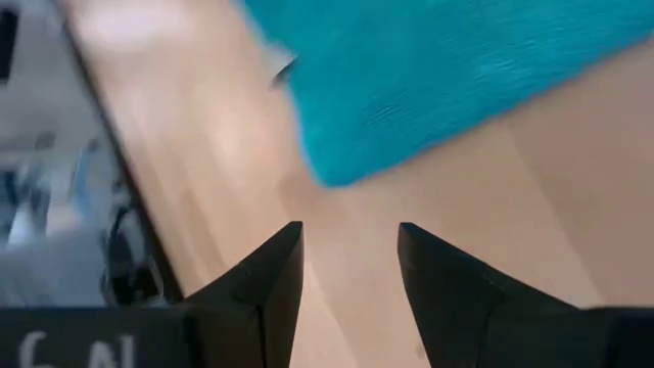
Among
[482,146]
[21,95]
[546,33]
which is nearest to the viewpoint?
[546,33]

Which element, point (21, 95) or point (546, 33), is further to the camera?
point (21, 95)

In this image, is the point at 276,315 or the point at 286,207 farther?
the point at 286,207

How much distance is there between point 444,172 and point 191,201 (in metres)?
0.229

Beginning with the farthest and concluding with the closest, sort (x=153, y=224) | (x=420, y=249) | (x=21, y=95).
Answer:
(x=21, y=95) > (x=153, y=224) > (x=420, y=249)

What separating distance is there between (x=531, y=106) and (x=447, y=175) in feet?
0.147

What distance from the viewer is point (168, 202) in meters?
0.328

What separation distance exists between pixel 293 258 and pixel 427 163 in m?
0.104

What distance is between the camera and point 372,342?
203 mm

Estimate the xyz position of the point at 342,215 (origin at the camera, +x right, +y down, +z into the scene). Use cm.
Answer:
(0.9, 1.8, 19.9)

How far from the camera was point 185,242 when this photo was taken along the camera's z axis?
320 mm

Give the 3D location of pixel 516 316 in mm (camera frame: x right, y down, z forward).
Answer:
(32, 22, 56)

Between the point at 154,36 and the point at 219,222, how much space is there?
174mm

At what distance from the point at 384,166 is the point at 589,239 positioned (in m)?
0.092

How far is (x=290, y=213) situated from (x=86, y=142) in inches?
13.48

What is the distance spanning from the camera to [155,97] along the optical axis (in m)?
0.307

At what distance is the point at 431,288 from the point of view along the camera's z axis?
0.295 feet

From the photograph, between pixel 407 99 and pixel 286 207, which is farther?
pixel 286 207

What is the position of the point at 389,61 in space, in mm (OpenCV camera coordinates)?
(31, -61, 164)

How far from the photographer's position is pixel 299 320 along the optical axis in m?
0.240

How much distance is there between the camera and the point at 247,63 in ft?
0.741

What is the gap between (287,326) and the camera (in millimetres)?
77

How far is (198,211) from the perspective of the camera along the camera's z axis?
0.295 metres
